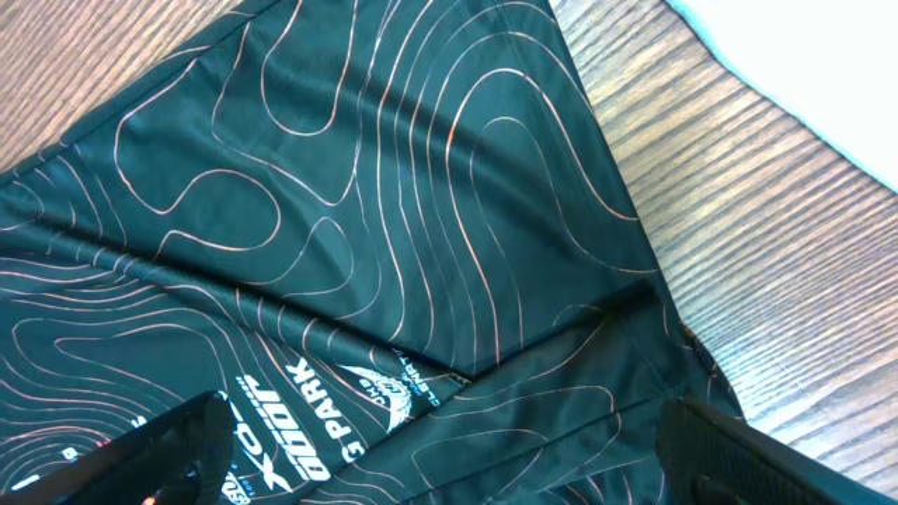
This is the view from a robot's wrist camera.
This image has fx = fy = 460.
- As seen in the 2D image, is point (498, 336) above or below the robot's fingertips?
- In the 2D image, point (498, 336) is above the robot's fingertips.
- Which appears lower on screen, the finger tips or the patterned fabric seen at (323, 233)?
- The finger tips are lower in the image.
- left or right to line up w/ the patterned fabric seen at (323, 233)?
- My answer: left.
